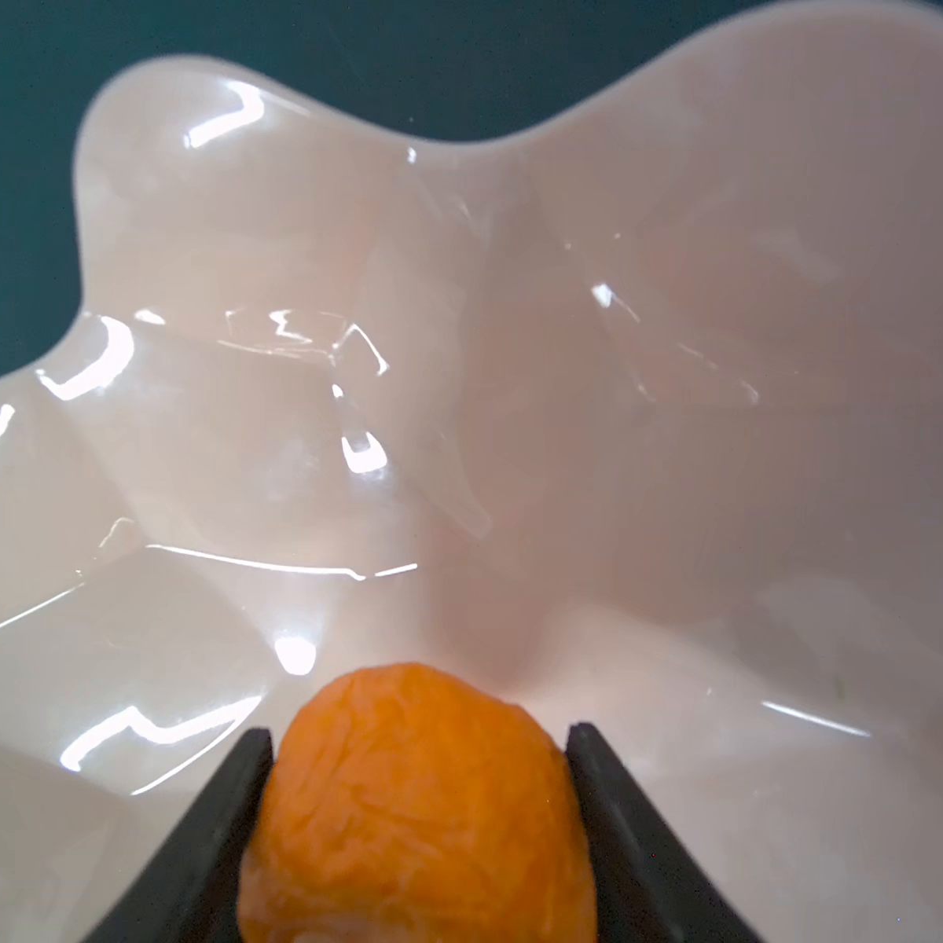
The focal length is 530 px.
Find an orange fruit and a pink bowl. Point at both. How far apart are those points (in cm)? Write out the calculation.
Orange fruit: pixel (414, 823), depth ≈ 6.6 cm
Pink bowl: pixel (699, 409), depth ≈ 9.7 cm
Gap across the image ≈ 7.3 cm
Depth gap = 9.7 − 6.6 = 3.1 cm
Distance = √(gap across the image² + depth gap²) = √(7.3² + 3.1²) = 7.9 cm
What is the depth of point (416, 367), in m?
0.12
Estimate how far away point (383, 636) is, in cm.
13.9
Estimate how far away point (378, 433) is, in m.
0.13
